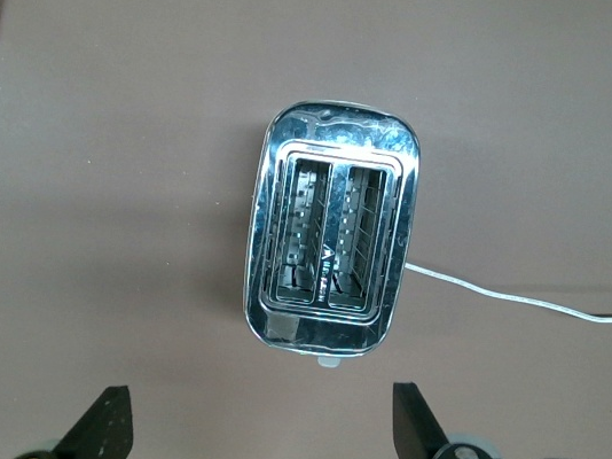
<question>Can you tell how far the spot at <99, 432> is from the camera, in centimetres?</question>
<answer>12.3 cm.</answer>
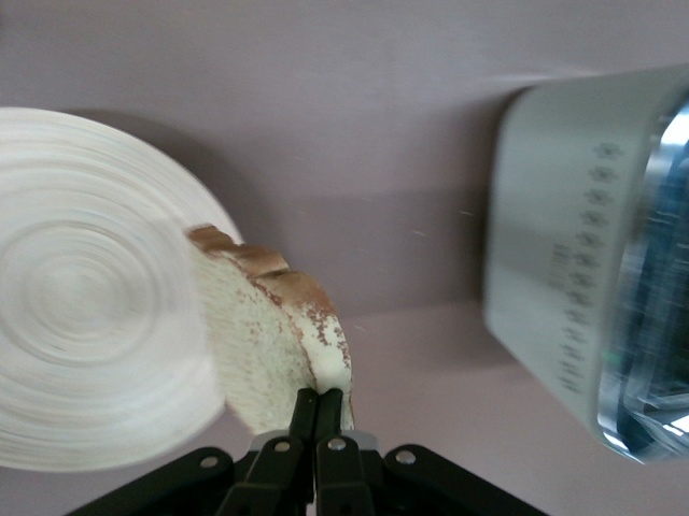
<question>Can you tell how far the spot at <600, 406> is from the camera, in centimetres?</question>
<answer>26.1 cm.</answer>
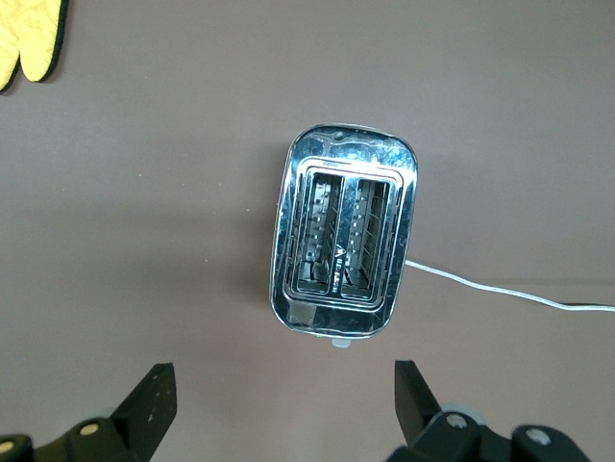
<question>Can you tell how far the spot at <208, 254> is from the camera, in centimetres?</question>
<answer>61.8 cm.</answer>
